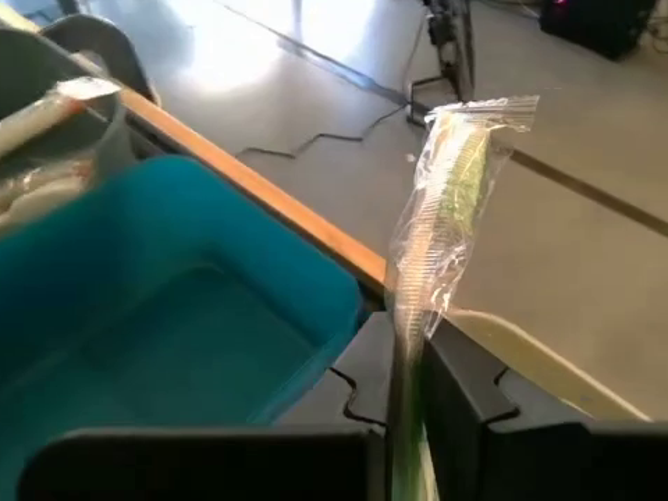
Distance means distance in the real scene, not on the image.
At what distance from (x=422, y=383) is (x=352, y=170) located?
5.008 ft

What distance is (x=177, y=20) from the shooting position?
2.338m

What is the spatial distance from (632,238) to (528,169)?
420mm

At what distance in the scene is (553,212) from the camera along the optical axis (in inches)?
56.87

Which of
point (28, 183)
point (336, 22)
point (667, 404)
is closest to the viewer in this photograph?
point (28, 183)

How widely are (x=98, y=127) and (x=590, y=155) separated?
1.810 metres

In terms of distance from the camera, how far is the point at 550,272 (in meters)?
1.290

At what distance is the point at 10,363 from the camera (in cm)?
20.4

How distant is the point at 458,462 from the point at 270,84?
2039 mm

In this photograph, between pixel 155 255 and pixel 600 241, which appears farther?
pixel 600 241

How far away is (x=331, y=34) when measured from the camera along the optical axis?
7.305 ft

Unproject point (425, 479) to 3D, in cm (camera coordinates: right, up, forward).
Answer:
(1.9, -4.7, 9.1)

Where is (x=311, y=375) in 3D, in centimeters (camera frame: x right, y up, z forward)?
(-0.7, -3.8, 13.7)

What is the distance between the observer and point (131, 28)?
228.3 centimetres

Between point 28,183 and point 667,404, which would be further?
point 667,404

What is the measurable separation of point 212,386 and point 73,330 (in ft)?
0.239

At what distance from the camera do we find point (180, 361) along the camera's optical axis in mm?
213

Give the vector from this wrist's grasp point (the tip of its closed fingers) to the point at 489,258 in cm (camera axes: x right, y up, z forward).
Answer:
(44.9, -0.5, 121.7)

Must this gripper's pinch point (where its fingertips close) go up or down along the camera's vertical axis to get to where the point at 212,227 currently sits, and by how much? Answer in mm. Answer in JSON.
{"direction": "up", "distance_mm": 29}

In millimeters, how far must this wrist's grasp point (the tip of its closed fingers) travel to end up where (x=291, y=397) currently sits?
46

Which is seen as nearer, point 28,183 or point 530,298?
point 28,183

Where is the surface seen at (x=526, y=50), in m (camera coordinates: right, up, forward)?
(0.946, 0.980, 2.135)

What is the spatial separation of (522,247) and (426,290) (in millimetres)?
1372

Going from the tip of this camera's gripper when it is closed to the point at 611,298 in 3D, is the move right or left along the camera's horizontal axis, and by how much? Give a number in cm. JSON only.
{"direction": "right", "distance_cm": 77.3}

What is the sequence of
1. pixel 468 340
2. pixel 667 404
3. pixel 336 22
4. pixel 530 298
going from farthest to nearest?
pixel 336 22 → pixel 530 298 → pixel 667 404 → pixel 468 340

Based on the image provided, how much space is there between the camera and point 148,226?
21.9 cm

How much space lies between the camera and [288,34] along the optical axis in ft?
7.317
